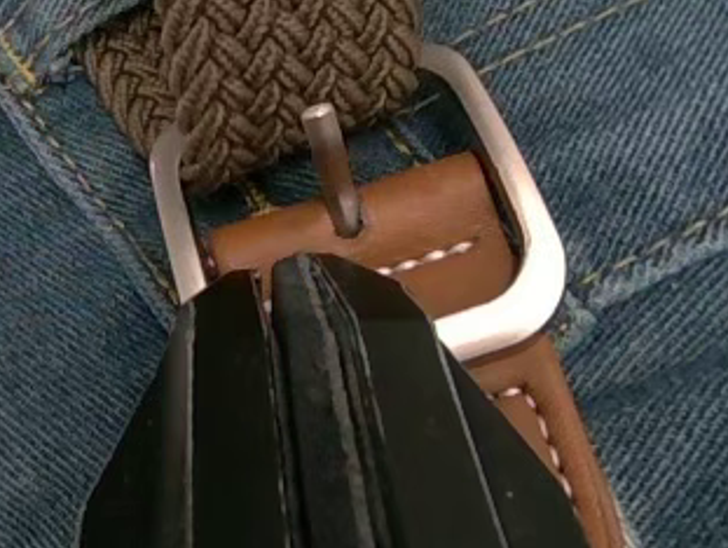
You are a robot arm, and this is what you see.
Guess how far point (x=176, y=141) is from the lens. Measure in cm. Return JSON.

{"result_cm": 10.3}

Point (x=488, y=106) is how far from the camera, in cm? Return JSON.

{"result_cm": 10.4}

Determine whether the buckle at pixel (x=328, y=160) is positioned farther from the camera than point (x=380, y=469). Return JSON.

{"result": true}

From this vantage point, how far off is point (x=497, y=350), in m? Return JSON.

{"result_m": 0.092}

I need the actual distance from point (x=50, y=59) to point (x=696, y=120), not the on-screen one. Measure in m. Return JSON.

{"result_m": 0.077}

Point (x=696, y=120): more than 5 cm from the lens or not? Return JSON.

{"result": true}

